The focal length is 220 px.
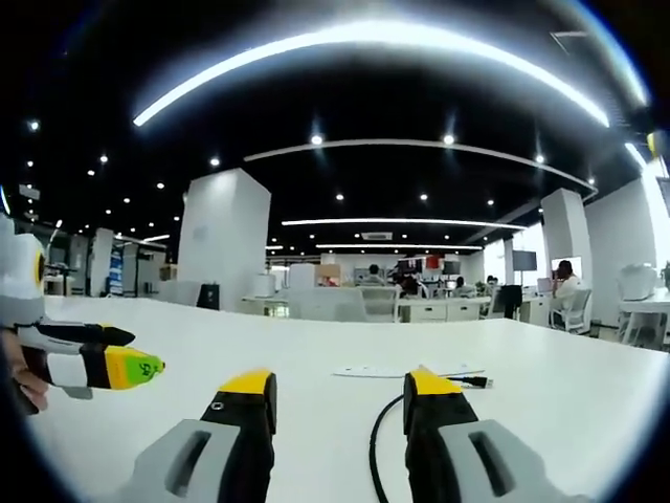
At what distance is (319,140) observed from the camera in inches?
93.54

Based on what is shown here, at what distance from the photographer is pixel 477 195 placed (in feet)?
12.678

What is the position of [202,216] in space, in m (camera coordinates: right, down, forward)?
(-1.912, -0.712, 2.667)

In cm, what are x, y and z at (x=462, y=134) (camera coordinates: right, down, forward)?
(170.8, -181.4, 229.5)

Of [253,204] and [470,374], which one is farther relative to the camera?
[253,204]

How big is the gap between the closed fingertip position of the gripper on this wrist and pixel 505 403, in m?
0.267

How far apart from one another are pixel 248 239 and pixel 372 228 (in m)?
3.108

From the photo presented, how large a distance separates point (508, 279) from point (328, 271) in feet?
17.019

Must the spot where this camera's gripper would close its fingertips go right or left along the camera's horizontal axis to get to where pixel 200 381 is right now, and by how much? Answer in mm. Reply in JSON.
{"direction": "left", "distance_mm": 236}

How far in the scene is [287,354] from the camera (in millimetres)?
487

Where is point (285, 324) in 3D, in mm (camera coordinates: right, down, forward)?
(-221, 243, 898)

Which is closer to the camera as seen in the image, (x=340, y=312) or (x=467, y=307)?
(x=340, y=312)

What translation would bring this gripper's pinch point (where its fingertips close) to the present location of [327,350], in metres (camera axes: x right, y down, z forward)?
(-0.038, 0.159, 0.411)

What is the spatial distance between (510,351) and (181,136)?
390.6 cm

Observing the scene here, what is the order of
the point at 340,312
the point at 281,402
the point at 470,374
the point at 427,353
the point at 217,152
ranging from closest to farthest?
1. the point at 281,402
2. the point at 470,374
3. the point at 427,353
4. the point at 340,312
5. the point at 217,152

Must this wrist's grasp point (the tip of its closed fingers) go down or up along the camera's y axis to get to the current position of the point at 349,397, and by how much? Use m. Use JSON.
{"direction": "down", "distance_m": 0.138}

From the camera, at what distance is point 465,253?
17.426ft

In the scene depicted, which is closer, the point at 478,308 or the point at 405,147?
the point at 478,308

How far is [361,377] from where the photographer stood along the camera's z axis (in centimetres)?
36.5

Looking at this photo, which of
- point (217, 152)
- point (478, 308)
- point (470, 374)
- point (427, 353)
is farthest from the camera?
point (217, 152)

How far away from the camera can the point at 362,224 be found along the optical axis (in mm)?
5304

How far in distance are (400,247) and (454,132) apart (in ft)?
10.443

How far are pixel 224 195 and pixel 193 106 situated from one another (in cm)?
136.7

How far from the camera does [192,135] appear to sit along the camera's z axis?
7.492 feet

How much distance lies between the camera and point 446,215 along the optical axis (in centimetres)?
494.3

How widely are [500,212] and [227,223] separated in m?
5.849

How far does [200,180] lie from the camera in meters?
2.754
